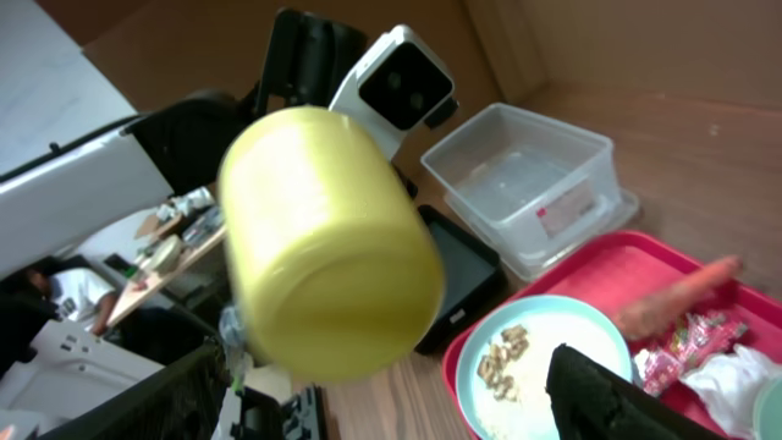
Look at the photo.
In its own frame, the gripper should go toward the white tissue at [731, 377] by 26cm right and 17cm down.
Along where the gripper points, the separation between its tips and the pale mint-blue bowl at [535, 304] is 33cm.
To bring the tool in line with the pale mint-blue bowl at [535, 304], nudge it right.
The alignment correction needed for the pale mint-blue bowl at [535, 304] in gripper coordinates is 18cm right and 23cm down.
